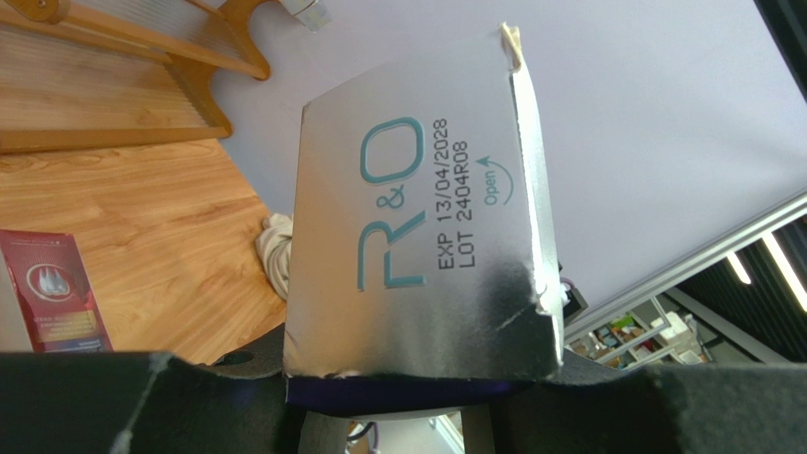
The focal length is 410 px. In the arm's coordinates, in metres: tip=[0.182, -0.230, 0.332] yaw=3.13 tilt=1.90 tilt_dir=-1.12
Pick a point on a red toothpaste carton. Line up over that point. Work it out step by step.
Red toothpaste carton: at (52, 322)
Going straight down, the gripper lands: below the image
Gap right in the image ≈ -0.088 m
Gap up in the image ≈ 0.134 m
Image right, in the arm's axes = (cos(yaw), sin(yaw)) = (cos(3.13), sin(3.13)) = (-1.000, 0.012)
Image up, in the arm's axes = (-sin(yaw), cos(yaw)) = (-0.012, -1.000)
Move = gap right · image right + gap up · image up = -0.088 · (-1.000, 0.012) + 0.134 · (-0.012, -1.000) = (0.086, -0.135) m
Goal = tip + move = (0.182, -0.230) + (0.086, -0.135) = (0.268, -0.365) m
Length of the move = √(0.086² + (-0.135)²) = 0.160 m
Lined up before the move (within 0.02 m)? 0.160 ≥ 0.02, so no
